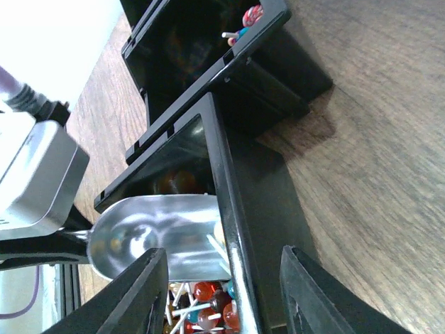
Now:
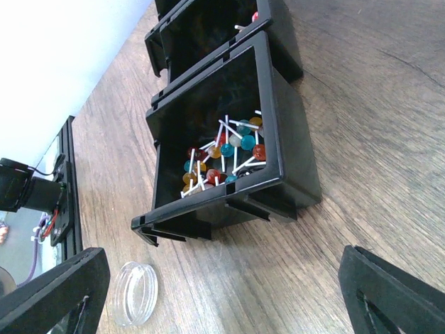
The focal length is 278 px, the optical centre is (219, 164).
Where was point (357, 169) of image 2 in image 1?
[410, 245]
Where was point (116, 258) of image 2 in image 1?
hidden
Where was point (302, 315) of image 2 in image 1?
out of view
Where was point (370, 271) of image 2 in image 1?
on the gripper
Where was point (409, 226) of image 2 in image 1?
out of view
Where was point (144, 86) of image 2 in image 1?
[132, 86]
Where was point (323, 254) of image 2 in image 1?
out of view
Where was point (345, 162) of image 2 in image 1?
[391, 230]
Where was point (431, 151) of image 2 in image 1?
out of view
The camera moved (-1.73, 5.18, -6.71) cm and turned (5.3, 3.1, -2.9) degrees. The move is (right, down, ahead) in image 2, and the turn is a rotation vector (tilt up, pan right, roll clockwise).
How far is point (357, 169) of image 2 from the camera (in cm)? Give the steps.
Same point in image 1: (410, 245)
Lens distortion: small
With the camera's turn undone = (410, 245) rotated by (-5.3, -3.1, 2.9) degrees = (390, 280)
Parallax in y = 280 − 169 = 111 px
Pixels from centre = 280 − 164 = 116 px
Depth = (focal length × move down − pixels from centre × move ahead) / parallax = (278 × 5.18 − 116 × (-6.71)) / 111 = (1440.04 − (-778.36)) / 111 = 2218.4 / 111 = 20.0 cm
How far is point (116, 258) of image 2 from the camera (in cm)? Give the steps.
Same point in image 1: hidden, so can't triangulate
Estimated depth ≈ 37.1 cm
